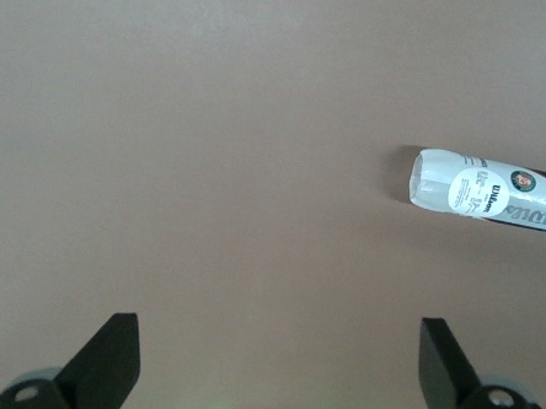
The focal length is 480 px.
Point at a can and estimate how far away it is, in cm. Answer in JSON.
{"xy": [507, 193], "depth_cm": 54.8}
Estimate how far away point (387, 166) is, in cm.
62.3
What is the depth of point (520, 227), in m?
0.630
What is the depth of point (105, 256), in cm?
67.3
